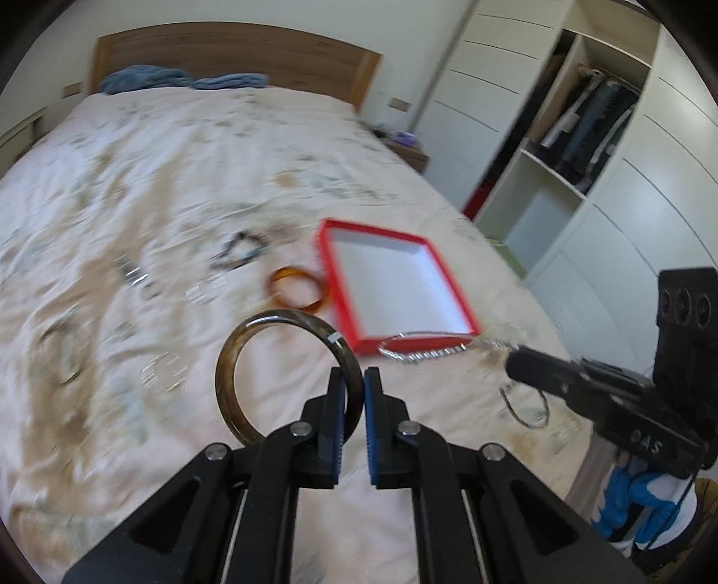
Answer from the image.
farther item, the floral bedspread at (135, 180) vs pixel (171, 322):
floral bedspread at (135, 180)
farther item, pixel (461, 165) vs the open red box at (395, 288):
pixel (461, 165)
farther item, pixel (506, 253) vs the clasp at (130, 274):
pixel (506, 253)
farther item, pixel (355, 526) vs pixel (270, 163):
pixel (270, 163)
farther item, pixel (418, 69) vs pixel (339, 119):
pixel (418, 69)
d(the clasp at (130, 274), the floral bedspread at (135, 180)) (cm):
27.7
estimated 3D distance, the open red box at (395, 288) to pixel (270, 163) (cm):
42.9
